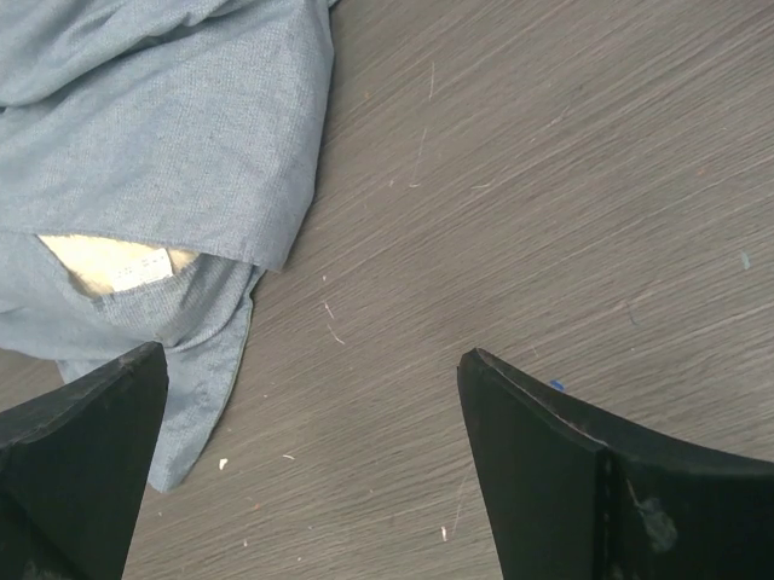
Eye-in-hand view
Is the grey-blue cloth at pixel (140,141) left or right of the robot hand?
Should be left.

how much further forward from the jaw tips to the grey-blue cloth
No need to be exact.
27 centimeters.

